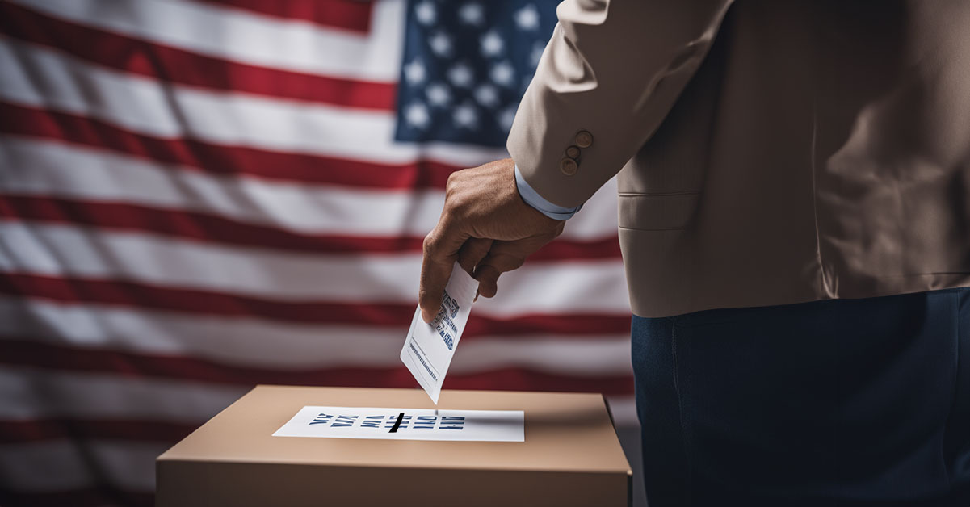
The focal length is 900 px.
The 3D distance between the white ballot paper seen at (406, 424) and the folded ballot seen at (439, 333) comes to 8.4 centimeters.
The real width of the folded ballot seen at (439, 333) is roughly 4.4 centimeters.
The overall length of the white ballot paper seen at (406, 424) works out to 21.4 centimeters.
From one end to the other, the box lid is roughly 36.5 centimeters.
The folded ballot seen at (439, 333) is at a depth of 80.3 centimeters.
